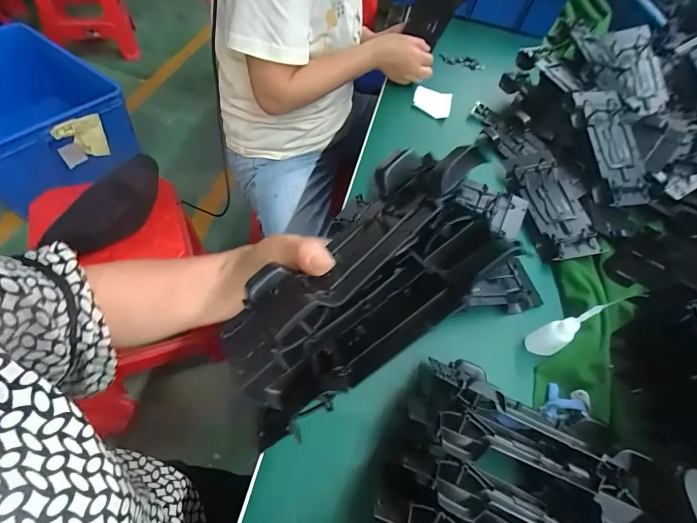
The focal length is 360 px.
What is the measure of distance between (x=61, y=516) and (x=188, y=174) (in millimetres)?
1323

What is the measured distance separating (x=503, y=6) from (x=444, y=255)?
0.938 m

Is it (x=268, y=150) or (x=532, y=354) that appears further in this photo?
(x=268, y=150)

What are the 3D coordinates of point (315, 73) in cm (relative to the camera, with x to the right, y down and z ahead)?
(-5.5, -30.9, 59.9)

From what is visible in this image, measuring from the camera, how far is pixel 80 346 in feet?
1.017

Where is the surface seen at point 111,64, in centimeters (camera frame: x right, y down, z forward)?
(-116.2, -96.7, 177.9)

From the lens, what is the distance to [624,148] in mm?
548

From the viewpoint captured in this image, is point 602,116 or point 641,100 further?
point 641,100

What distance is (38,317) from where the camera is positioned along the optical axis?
0.262 m

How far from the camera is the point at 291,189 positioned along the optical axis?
73.4cm

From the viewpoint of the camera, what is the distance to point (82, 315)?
30.6 centimetres

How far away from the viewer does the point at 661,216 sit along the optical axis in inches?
22.04

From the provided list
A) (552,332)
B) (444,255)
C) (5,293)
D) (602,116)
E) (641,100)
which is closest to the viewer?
(444,255)

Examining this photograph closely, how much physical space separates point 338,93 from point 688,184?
62.3cm

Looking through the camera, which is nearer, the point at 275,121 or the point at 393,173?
the point at 393,173

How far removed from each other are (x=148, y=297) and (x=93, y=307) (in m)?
0.044

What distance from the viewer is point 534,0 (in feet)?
2.763

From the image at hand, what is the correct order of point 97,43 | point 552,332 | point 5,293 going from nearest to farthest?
point 5,293 < point 552,332 < point 97,43

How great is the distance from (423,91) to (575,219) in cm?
36.6

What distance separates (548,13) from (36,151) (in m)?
1.476

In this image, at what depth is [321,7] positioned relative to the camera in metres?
0.600

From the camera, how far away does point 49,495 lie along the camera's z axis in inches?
7.52

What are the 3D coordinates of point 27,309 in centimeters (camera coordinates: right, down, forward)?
(-22.7, 3.4, 25.7)
